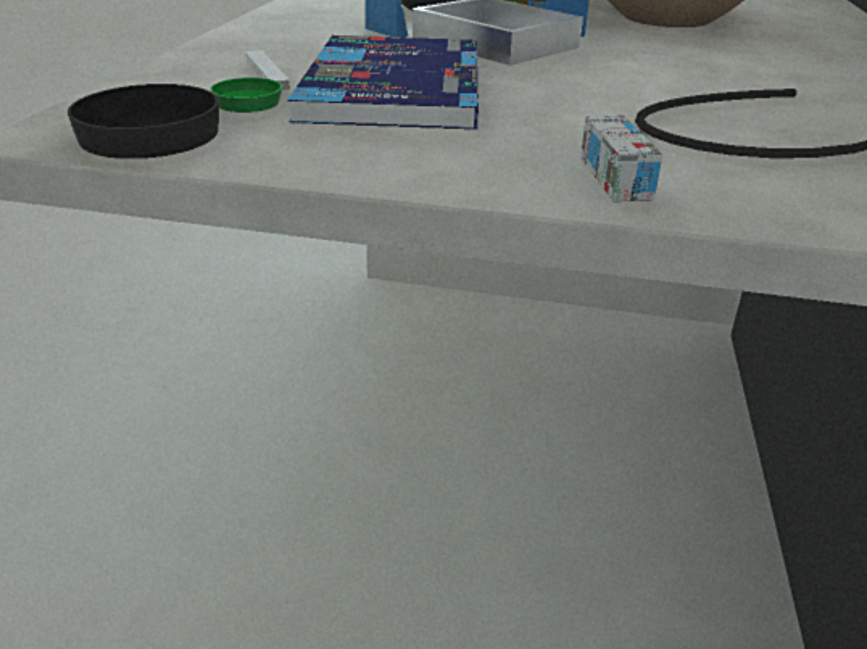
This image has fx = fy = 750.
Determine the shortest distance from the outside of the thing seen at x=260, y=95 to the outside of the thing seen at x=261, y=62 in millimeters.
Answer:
about 7 mm
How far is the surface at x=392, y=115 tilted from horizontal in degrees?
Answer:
about 88°
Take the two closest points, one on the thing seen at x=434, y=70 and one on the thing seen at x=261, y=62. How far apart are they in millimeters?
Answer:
about 15 mm
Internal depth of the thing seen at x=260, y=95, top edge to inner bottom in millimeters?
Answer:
about 9 mm
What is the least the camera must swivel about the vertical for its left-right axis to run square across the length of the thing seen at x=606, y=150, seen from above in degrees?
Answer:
about 7°
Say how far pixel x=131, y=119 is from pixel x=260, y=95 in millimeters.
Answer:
about 95 mm
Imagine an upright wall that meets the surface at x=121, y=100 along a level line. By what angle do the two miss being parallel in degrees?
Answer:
about 7°
